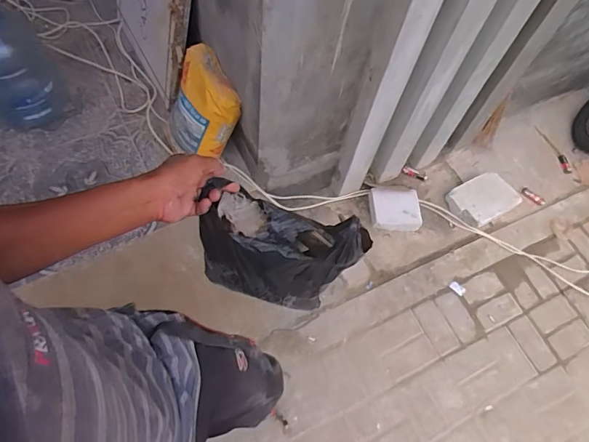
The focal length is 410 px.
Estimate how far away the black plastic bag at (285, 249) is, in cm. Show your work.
Endpoints: (199, 218), (360, 259)
Real span ≈ 28.1 cm
Span in the image = √((360 − 199)² + (259 − 218)²) = 166 px
Depth = focal length × real span ÷ span in the image = 410 × 28.1 ÷ 166 = 69.4 cm
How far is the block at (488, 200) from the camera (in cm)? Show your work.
Endpoints: (454, 214), (509, 184)
Real span ≈ 25.7 cm
Span in the image = √((509 − 454)² + (214 − 184)²) = 63 px
Depth = focal length × real span ÷ span in the image = 410 × 25.7 ÷ 63 = 167.3 cm
